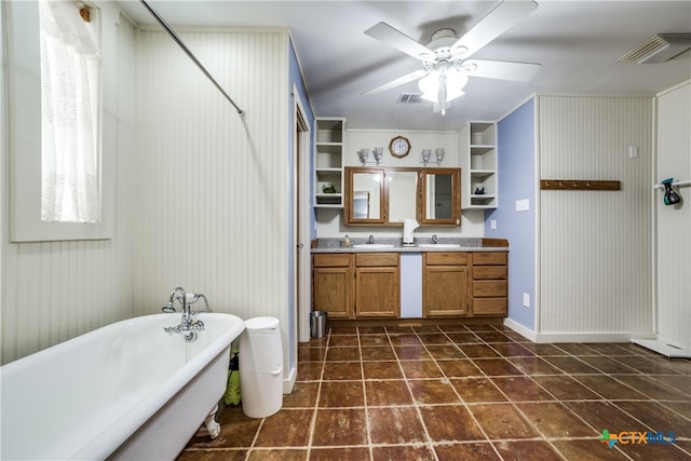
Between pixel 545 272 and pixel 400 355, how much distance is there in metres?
1.66

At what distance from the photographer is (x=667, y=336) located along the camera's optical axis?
2.46 m

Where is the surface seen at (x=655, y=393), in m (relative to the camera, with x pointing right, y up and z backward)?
(2.06, -1.08, -1.74)

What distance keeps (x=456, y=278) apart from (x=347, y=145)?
2.15 meters

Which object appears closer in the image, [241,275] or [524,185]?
[241,275]

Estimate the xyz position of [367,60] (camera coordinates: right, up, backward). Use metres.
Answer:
(0.17, 1.32, -2.04)

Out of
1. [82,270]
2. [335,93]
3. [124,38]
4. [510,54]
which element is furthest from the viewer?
[335,93]

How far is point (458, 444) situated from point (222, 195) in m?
1.95

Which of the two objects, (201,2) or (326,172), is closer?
(201,2)

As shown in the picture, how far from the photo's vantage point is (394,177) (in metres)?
3.43

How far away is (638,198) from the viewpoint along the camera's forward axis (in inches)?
102

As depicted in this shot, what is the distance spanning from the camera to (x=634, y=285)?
8.41 ft

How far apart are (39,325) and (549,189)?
3.74m

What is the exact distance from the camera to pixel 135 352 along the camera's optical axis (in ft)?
4.54

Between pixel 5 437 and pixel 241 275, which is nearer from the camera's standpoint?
pixel 5 437

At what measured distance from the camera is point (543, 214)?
8.41ft

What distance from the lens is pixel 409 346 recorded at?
98.5 inches

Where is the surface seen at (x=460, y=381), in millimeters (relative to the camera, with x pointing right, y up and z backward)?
(823, -1082, -1873)

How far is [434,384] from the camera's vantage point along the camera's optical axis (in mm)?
1836

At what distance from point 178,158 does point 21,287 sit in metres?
0.99

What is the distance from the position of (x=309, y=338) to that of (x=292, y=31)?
257 cm

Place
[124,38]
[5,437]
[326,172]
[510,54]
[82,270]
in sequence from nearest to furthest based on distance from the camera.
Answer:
[5,437]
[82,270]
[124,38]
[510,54]
[326,172]

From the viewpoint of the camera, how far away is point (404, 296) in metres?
2.98
